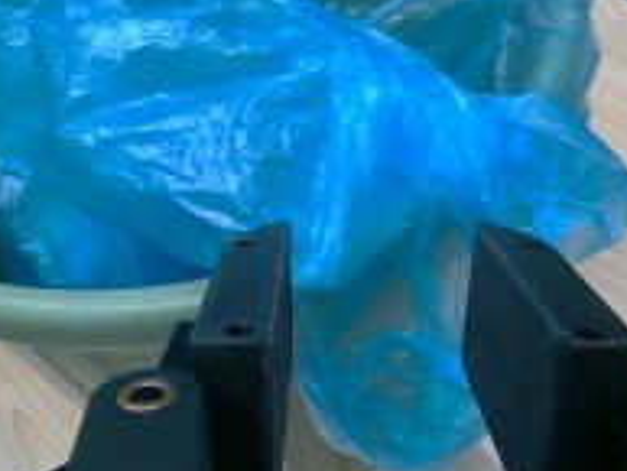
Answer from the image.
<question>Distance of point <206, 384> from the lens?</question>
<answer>I'd say 74 mm.</answer>
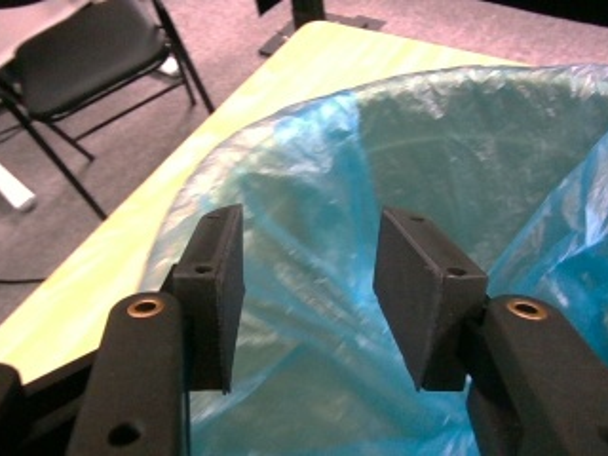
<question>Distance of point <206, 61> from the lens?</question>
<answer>I'd say 1617 mm.</answer>
